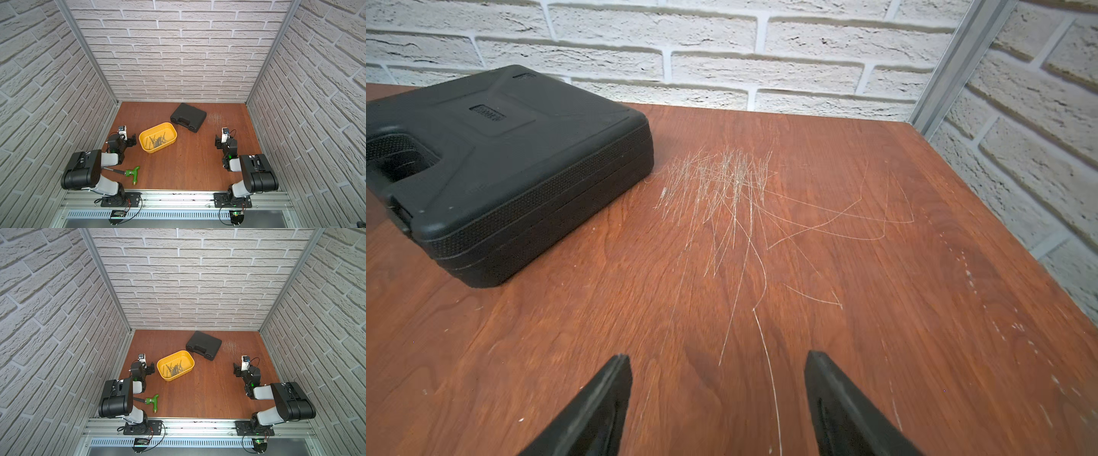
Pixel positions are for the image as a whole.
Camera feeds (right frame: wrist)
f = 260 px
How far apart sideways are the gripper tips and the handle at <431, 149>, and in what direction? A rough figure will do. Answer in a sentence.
Taken left-right from the claw, the handle at <431, 149> is located 23 cm left.

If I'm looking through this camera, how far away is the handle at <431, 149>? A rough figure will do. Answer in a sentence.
The z-distance from the camera to the handle at <431, 149> is 20 cm.

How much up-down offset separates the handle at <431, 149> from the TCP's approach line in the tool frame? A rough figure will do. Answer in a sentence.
The vertical component of the handle at <431, 149>'s offset from the gripper axis, in the wrist image, is 5 cm up.

